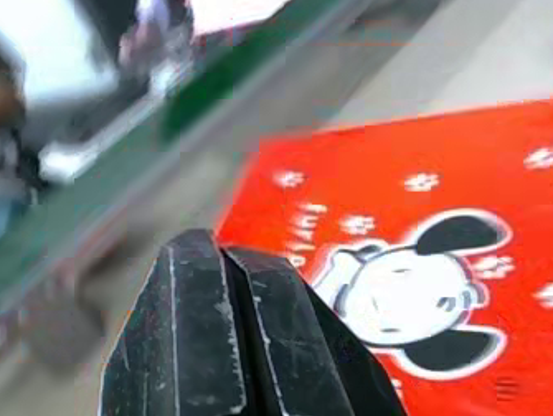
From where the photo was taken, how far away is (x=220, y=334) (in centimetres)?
6.9

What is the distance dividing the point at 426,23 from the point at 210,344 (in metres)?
0.599

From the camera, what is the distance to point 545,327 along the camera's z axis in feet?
0.640

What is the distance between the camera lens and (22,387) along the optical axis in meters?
0.433

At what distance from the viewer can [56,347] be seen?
1.329 ft

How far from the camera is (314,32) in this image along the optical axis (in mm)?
551

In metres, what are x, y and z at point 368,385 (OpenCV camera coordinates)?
(0.009, 0.018, 0.069)

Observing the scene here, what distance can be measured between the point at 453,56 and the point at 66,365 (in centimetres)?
38.2

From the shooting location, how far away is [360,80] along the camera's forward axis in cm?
58.6

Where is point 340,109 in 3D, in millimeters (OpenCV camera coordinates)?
(51, -80, 554)

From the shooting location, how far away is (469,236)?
0.230m

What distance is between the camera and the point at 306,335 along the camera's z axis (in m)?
0.072

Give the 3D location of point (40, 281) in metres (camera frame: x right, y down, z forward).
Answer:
(-0.148, 0.046, 0.393)

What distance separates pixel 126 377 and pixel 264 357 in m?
0.016

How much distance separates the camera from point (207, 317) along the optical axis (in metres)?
0.071

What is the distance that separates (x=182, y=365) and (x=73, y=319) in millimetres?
374
